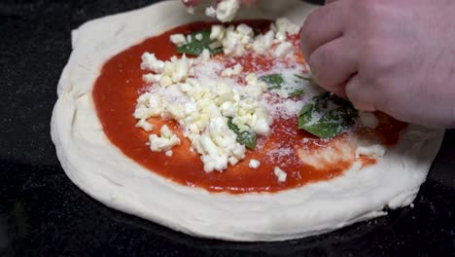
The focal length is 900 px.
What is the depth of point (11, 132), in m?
0.648
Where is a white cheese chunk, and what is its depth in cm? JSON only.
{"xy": [163, 140], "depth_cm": 60.4}
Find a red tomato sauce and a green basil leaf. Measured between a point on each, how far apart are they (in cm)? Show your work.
Red tomato sauce: pixel (186, 161), depth ≈ 60.0 cm
Green basil leaf: pixel (327, 116), depth ≈ 62.7 cm
Difference across the image ≈ 10.1 cm
Depth difference = 62.7 - 60.0 = 2.7 cm
Straight-line distance = √(difference across the image² + depth difference²) = √(10.1² + 2.7²) = 10.5 cm
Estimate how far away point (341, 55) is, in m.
0.577
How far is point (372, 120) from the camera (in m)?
0.617
